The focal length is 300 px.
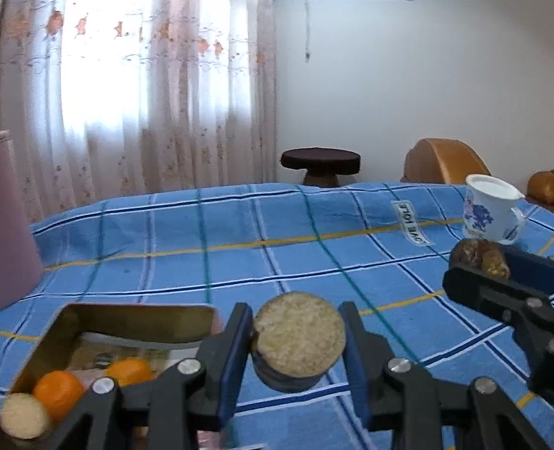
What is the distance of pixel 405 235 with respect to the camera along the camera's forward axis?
0.416 metres

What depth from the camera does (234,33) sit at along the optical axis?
1735 mm

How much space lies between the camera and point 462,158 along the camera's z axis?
1.220m

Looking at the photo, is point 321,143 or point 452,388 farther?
point 321,143

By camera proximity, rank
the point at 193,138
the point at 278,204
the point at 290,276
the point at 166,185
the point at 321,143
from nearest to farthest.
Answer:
the point at 290,276 → the point at 278,204 → the point at 166,185 → the point at 193,138 → the point at 321,143

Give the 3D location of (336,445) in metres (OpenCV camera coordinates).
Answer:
(0.035, 0.137, 0.141)

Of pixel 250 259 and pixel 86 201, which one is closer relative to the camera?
pixel 250 259

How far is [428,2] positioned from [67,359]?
2915mm

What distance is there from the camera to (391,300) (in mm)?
277

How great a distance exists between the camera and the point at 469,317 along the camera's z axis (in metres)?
0.235

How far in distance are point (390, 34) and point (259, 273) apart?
2.506 m

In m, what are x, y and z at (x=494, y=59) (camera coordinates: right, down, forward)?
(1.825, -1.463, 1.691)

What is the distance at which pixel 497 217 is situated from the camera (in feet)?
1.154

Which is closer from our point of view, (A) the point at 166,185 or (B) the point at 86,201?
(B) the point at 86,201

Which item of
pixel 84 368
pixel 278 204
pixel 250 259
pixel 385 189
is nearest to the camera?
pixel 84 368

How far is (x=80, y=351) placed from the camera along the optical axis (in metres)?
0.202

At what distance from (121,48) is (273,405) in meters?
1.370

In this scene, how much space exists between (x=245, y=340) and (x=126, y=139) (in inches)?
51.09

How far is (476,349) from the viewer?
0.650ft

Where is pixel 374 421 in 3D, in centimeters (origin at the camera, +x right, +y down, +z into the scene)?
(2.5, 5.1, 6.0)

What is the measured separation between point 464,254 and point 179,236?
1.146 ft

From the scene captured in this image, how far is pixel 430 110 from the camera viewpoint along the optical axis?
82.16 inches

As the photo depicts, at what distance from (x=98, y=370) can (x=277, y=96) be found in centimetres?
258.2
